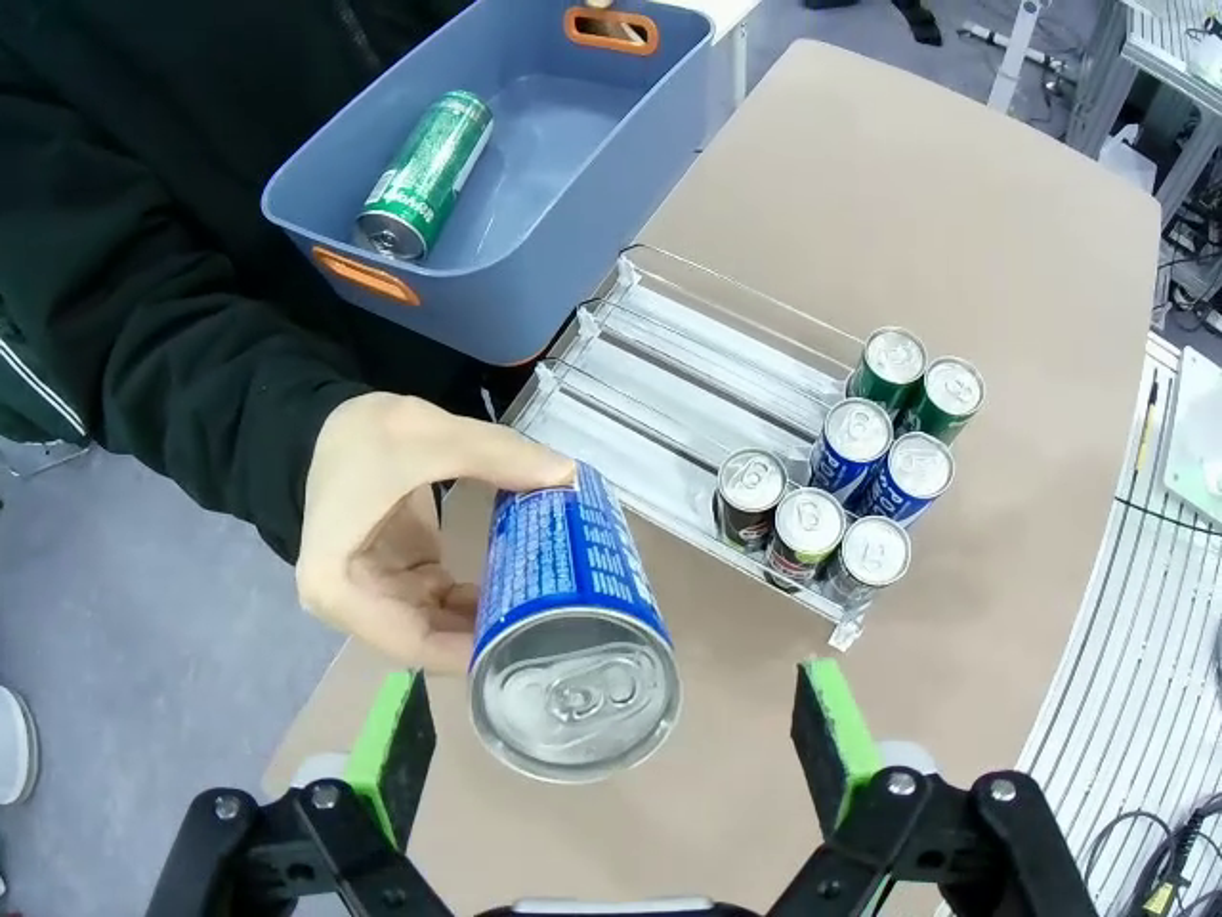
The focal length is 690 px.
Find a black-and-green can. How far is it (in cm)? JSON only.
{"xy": [409, 205], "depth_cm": 39.6}
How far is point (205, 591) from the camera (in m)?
1.592
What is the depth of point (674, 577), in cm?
60.5
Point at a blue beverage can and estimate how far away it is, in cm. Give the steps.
Pixel: (854, 438)
Edges: (821, 432), (877, 462)
Apparent size = √((877 - 821)² + (462 - 432)²) = 64 px
Actual size ≈ 4.7 cm
Distance = focal length × actual size / apparent size = 690 × 4.7 / 64 = 50.7 cm
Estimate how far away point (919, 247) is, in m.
0.704
